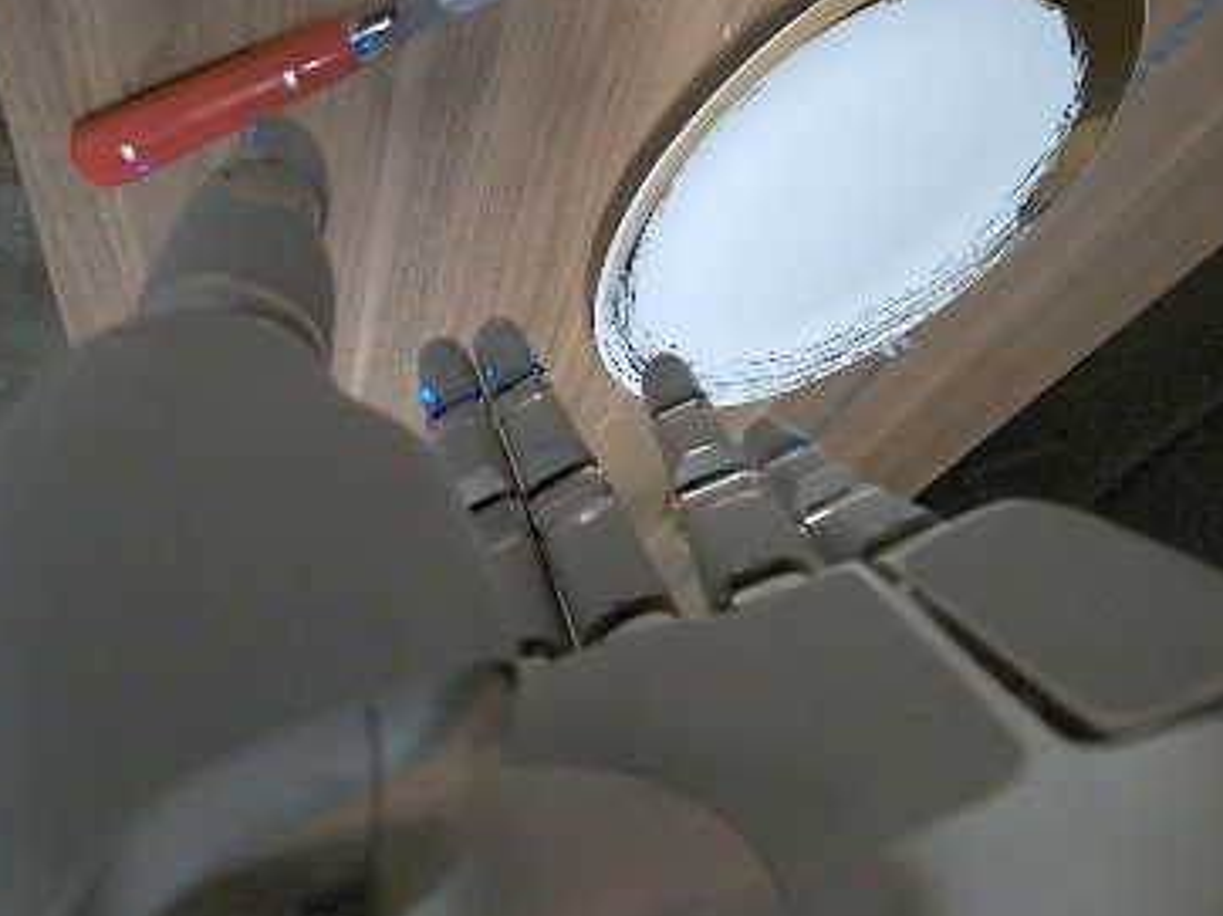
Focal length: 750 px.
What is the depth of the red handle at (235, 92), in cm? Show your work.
True span ≈ 8.7 cm
Edge pixels: (74, 165), (349, 41)
Apparent span = sqrt((349 - 74)^2 + (165 - 41)^2) = 302 px
Depth = focal length * true span / apparent span = 750 * 8.7 / 302 = 21.6 cm
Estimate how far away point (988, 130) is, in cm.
35.1
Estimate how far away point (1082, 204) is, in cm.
43.7
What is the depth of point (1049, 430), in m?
0.68
